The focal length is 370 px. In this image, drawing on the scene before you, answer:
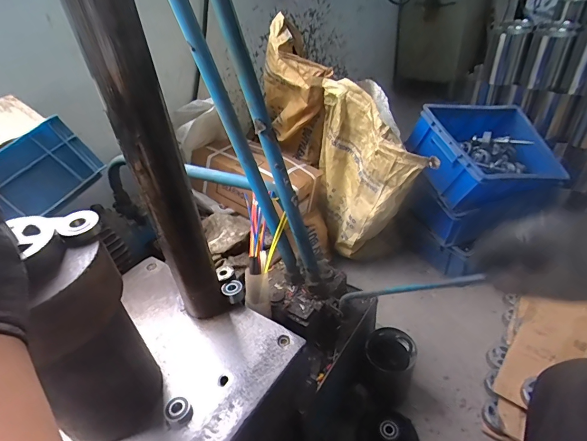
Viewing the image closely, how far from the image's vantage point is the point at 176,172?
0.480m

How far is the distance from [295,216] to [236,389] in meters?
0.289

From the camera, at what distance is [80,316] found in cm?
35.7

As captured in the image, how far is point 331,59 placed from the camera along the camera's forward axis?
197.1cm

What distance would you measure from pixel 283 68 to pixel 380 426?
0.993m

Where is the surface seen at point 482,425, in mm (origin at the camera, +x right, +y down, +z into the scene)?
(456, 493, 857)

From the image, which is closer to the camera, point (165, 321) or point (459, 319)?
point (165, 321)

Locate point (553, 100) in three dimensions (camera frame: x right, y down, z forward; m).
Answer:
(0.930, -0.430, 1.300)

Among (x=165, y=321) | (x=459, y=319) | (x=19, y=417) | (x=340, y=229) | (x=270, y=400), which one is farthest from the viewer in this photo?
(x=340, y=229)

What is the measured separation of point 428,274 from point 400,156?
561mm

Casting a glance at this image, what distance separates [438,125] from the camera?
1.035 m

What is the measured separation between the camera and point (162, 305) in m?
0.650

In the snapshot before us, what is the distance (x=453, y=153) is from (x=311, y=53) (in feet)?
3.405

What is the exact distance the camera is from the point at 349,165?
1.157 m

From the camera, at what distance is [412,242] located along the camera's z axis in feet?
4.242

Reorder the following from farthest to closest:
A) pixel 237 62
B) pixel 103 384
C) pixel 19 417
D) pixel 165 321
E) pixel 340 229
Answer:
pixel 340 229 > pixel 165 321 > pixel 237 62 > pixel 103 384 > pixel 19 417

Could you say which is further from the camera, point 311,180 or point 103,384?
point 311,180

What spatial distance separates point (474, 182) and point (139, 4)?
1.038m

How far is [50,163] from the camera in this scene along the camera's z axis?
25.93 inches

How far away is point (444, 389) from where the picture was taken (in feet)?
3.096

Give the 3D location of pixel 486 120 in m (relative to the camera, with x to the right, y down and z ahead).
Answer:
(0.615, -0.316, 1.159)

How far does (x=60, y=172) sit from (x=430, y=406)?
971mm
